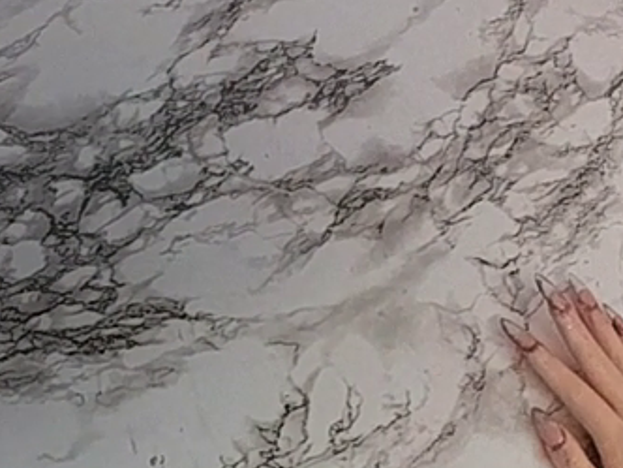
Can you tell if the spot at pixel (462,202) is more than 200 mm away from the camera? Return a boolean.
True
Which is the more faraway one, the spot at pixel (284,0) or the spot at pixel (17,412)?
The spot at pixel (284,0)
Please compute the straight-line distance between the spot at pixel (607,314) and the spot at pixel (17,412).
337 mm
